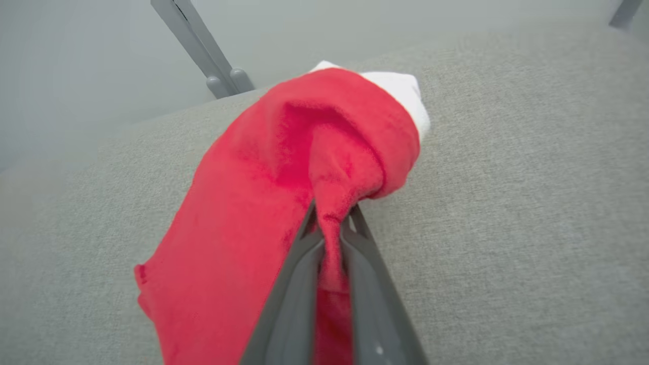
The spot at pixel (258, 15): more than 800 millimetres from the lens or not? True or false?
false

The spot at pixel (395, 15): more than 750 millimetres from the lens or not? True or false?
false

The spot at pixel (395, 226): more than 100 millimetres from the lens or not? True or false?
true

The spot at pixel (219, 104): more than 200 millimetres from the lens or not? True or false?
true

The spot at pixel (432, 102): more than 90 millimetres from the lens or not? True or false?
true

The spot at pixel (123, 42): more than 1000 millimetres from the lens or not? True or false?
false

